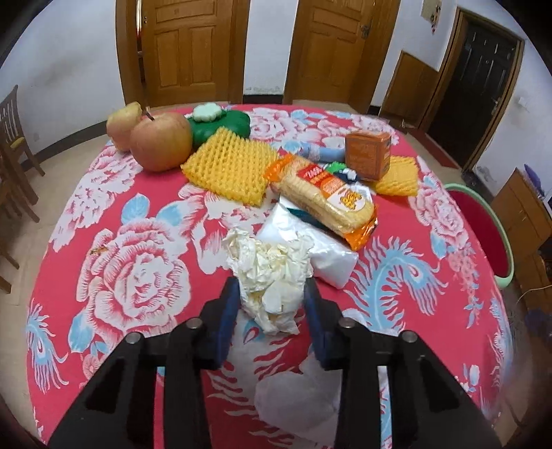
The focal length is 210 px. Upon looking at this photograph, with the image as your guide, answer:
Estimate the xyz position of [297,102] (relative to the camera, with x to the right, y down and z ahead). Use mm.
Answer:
(236, -1231, 1804)

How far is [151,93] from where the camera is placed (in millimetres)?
1430

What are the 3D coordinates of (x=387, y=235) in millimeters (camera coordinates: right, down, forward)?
(112, 6, 188)

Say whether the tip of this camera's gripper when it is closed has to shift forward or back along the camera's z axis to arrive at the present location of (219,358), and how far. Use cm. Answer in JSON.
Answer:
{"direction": "back", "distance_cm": 6.5}

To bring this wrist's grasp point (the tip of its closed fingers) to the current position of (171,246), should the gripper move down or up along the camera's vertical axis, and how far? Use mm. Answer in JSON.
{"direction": "up", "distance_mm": 21}

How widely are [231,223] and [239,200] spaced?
0.087 ft

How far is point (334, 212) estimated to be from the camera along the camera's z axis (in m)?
0.142

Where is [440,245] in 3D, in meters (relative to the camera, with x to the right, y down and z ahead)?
(0.192, 0.019, 0.189)

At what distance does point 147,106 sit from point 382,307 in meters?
2.236

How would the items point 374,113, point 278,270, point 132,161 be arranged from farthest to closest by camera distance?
point 374,113 → point 132,161 → point 278,270

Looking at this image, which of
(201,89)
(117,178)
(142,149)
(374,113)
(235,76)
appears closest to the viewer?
(142,149)

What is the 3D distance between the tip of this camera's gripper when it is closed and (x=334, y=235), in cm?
5.6

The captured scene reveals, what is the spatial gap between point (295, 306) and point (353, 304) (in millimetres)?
59

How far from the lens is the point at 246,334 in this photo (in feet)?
0.407

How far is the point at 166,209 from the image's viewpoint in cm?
17.8

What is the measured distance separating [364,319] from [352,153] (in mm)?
172

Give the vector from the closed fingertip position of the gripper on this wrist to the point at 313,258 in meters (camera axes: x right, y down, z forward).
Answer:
(0.026, -0.015, 0.007)

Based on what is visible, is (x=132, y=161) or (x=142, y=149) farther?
(x=132, y=161)

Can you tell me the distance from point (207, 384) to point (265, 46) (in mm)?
1833

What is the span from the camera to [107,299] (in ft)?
0.394

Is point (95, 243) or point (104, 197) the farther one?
point (104, 197)

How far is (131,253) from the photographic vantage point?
5.78 inches

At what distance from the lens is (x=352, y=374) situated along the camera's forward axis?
0.051 meters

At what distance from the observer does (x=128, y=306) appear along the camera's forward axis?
4.77 inches

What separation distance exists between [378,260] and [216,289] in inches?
5.33

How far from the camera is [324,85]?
1775 millimetres

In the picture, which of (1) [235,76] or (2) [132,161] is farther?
(1) [235,76]
